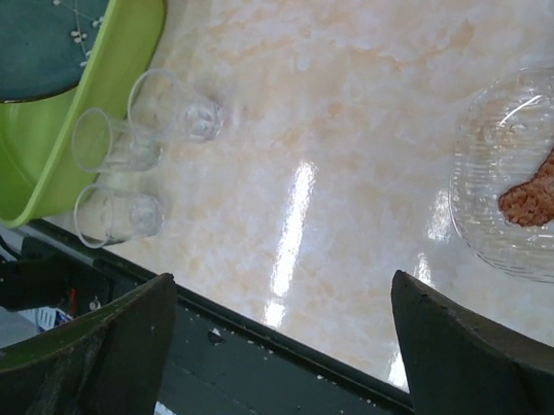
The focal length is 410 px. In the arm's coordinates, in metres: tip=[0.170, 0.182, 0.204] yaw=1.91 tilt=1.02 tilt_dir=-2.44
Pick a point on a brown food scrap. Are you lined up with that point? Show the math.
Brown food scrap: pixel (548, 176)
Where the gripper would land if lowered straight down: (410, 263)
Offset right in the image ≈ 0.094 m
Offset up in the image ≈ 0.060 m
Image right, in the arm's axes = (cos(yaw), sin(yaw)) = (cos(1.91), sin(1.91)) = (-0.333, 0.943)
Image up, in the arm's axes = (-sin(yaw), cos(yaw)) = (-0.943, -0.333)
Move = offset right × image right + offset up × image up = 0.094 × (-0.333, 0.943) + 0.060 × (-0.943, -0.333) = (-0.088, 0.069) m
New position = tip + move = (0.170, 0.182) + (-0.088, 0.069) = (0.082, 0.251) m
Length of the move = √((-0.088)² + 0.069²) = 0.112 m
Lined up (within 0.02 m)? 0.112 ≥ 0.02, so no
